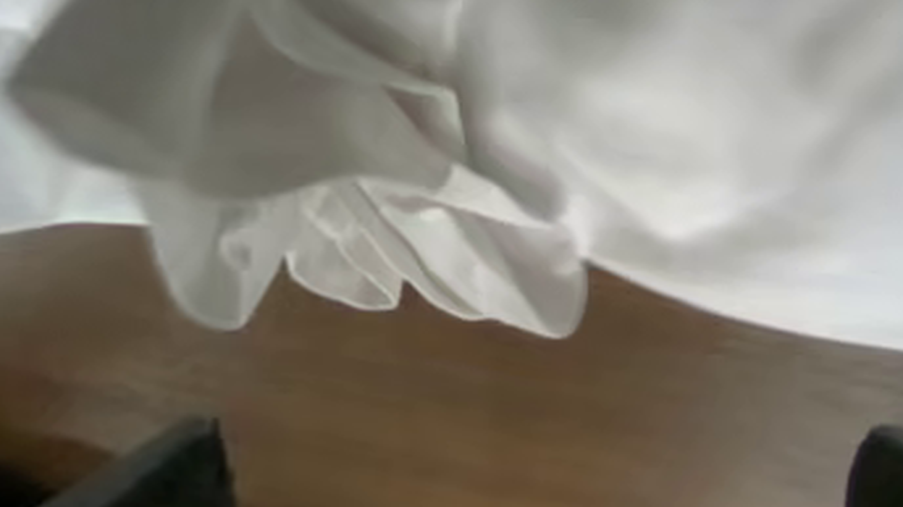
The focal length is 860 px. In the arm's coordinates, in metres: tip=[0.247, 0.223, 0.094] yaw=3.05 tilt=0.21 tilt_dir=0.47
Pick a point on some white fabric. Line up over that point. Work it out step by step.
White fabric: pixel (759, 24)
Where the gripper would land: (624, 85)
Error right in the picture ≈ 0.026 m
Error up in the picture ≈ 0.013 m
Picture right, in the arm's axes = (cos(yaw), sin(yaw)) = (cos(3.05), sin(3.05)) = (-0.996, 0.091)
Picture up, in the arm's axes = (-sin(yaw), cos(yaw)) = (-0.091, -0.996)
Move = error right × picture right + error up × picture up = 0.026 × (-0.996, 0.091) + 0.013 × (-0.091, -0.996) = (-0.027, -0.011) m
Target = tip + move = (0.247, 0.223) + (-0.027, -0.011) = (0.220, 0.212) m
Length of the move = √((-0.027)² + (-0.011)²) = 0.029 m
Already lined up (within 0.02 m)? 0.029 ≥ 0.02, so no
